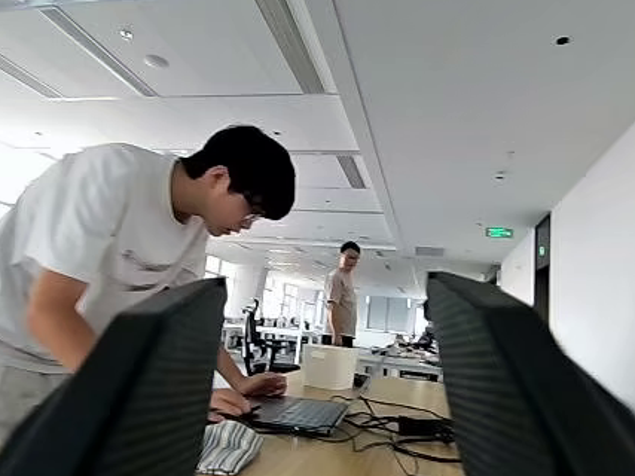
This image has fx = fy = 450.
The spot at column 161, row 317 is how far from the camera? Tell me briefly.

It's about 8 cm away.

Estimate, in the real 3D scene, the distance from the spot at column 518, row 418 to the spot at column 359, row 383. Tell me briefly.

It comes to 116 cm.

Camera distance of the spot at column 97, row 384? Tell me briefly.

6 cm or so.

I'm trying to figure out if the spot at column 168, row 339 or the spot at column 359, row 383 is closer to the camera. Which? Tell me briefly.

Closer: the spot at column 168, row 339

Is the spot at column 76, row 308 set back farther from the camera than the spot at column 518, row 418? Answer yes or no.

Yes.

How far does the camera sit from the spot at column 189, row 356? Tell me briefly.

Roughly 8 cm.

